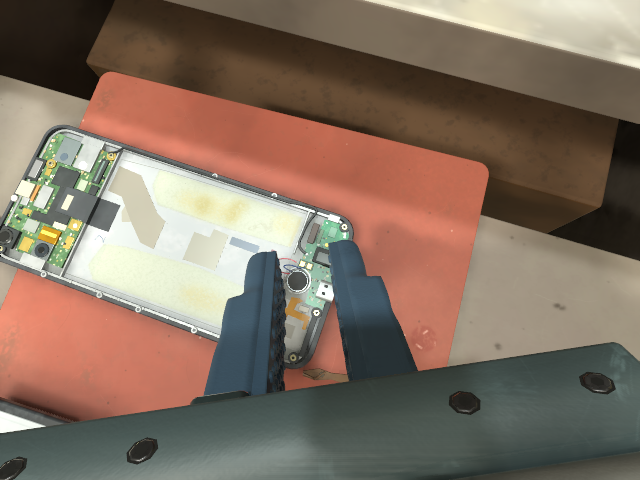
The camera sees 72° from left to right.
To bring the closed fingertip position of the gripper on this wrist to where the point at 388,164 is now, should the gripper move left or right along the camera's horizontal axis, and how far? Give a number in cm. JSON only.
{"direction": "right", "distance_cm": 3.9}

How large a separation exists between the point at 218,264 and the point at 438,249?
0.337 ft

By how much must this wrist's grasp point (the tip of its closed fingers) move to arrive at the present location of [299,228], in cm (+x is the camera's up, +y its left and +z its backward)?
(1.6, 0.4, -4.3)

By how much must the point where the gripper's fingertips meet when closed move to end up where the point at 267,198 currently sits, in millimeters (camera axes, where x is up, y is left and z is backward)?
(31, 20, -46)

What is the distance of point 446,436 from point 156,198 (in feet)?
0.604

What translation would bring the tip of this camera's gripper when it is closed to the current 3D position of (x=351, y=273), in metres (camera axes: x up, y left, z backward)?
(0.001, -0.015, 0.028)

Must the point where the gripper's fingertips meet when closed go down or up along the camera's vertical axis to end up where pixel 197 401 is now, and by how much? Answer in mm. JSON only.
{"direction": "down", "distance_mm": 22}

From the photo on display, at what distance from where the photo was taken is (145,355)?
19.9 centimetres

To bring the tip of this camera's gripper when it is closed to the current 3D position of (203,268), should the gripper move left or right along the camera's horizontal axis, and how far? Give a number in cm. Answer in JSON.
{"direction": "left", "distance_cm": 4.9}

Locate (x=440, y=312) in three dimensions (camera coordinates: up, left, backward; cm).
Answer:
(-3.3, -5.5, -19.8)

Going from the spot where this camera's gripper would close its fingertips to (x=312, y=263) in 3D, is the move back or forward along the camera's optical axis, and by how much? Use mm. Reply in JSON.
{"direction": "forward", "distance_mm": 37}

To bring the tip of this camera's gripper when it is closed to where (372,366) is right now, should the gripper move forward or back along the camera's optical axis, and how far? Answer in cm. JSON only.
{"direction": "back", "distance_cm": 6.8}

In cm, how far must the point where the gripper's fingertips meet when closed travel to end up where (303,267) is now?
3.5

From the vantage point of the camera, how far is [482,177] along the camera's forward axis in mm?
211

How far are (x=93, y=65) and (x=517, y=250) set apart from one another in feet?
1.325

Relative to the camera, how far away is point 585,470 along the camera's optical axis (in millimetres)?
55

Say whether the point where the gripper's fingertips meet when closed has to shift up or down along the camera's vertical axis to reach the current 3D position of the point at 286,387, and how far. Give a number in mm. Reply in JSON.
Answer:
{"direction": "down", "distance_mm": 54}

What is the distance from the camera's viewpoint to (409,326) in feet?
0.648

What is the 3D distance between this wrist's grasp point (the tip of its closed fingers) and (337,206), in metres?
0.056

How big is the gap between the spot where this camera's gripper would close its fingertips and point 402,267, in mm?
59
